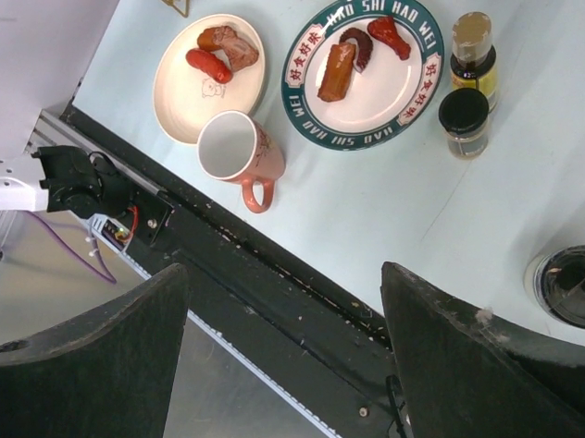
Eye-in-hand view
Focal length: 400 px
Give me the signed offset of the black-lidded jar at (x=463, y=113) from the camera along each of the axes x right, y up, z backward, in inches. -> (6.1, 3.8, -13.5)
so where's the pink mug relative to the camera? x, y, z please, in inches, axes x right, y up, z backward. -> (-1.3, 2.9, -17.3)
